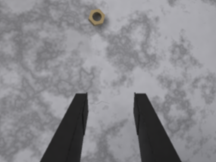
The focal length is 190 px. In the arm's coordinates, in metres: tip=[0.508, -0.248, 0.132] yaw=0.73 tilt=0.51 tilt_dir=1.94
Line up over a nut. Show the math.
Nut: at (98, 13)
Going straight down, the gripper lands at: (101, 94)
Error right in the image ≈ -0.003 m
Error up in the image ≈ 0.071 m
Image right, in the arm's axes = (cos(yaw), sin(yaw)) = (cos(0.73), sin(0.73)) = (0.745, 0.667)
Image up, in the arm's axes = (-sin(yaw), cos(yaw)) = (-0.667, 0.745)
Move = error right * image right + error up * image up = -0.003 * (0.745, 0.667) + 0.071 * (-0.667, 0.745) = (-0.050, 0.051) m
Target = tip + move = (0.508, -0.248) + (-0.050, 0.051) = (0.458, -0.197) m
Distance to move = sqrt((-0.050)^2 + 0.051^2) = 0.071 m
Already lined up (within 0.02 m)? 0.071 >= 0.02, so no
